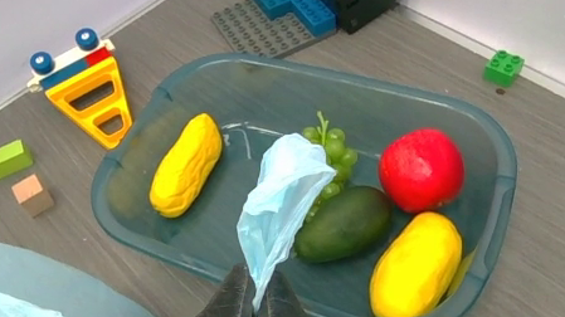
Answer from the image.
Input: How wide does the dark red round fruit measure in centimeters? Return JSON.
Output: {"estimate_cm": 7.4}
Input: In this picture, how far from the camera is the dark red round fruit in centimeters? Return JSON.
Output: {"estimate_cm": 48.9}
